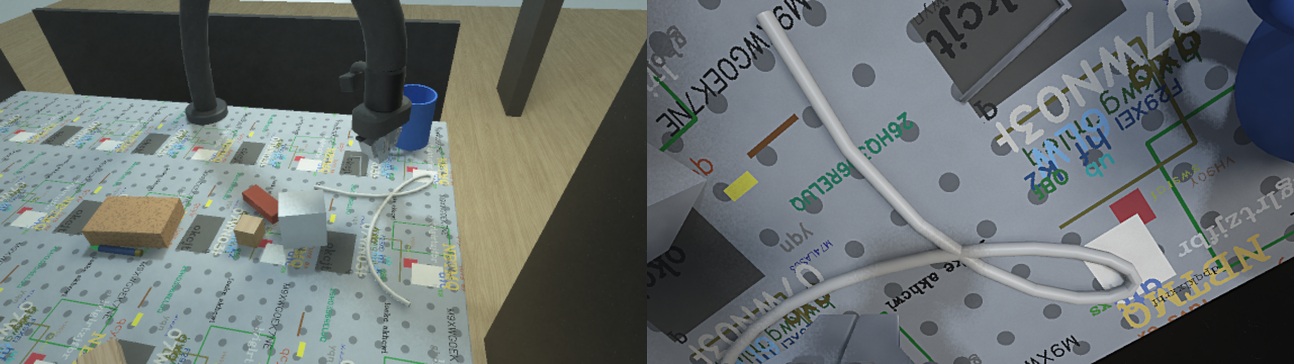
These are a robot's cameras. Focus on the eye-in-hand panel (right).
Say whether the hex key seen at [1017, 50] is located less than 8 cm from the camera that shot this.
No
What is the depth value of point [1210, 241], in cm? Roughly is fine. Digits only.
17
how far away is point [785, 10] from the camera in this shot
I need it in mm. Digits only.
143
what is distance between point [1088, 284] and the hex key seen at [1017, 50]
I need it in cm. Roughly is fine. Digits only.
12
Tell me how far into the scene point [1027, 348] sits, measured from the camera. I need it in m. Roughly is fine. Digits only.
0.20
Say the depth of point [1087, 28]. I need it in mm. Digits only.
144
